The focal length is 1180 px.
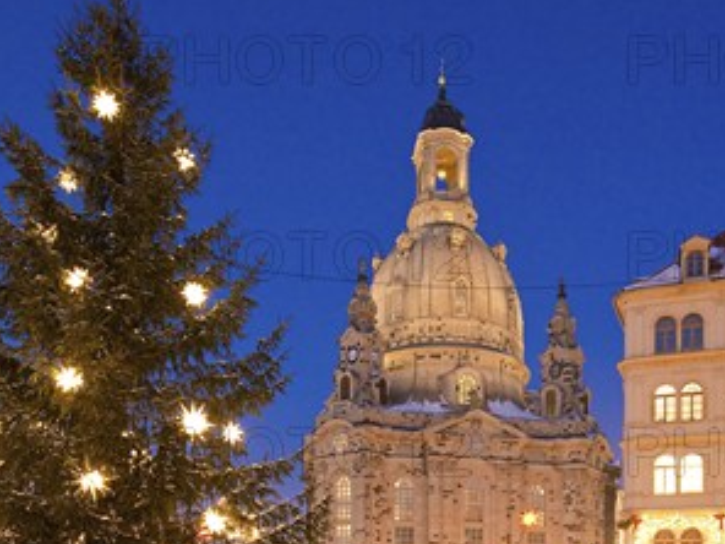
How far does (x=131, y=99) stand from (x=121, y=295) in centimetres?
330

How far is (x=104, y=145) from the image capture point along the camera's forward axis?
1818cm

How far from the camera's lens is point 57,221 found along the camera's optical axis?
1787 cm

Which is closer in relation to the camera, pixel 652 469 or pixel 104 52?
pixel 104 52

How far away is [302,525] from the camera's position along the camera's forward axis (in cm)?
1860

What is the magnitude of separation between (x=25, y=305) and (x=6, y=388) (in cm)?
135

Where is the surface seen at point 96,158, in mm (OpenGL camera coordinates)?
(-4096, 1748, -18318)

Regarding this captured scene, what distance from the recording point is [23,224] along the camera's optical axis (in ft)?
57.7

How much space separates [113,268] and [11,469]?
128 inches

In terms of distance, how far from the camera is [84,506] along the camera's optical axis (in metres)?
16.1

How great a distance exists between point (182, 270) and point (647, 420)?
111ft

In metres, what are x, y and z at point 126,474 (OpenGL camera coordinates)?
(-3.38, -2.89, -16.78)

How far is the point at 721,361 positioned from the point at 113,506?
3503cm

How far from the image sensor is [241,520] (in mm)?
17922

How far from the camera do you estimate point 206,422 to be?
17.4 metres

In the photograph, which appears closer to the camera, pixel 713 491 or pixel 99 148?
pixel 99 148

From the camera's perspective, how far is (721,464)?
4629 centimetres

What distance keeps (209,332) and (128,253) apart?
1.74 metres

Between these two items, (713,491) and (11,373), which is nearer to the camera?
(11,373)

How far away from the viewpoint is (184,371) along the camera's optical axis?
18.1m

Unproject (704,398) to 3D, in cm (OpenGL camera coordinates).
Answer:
(1374, -508, -4709)
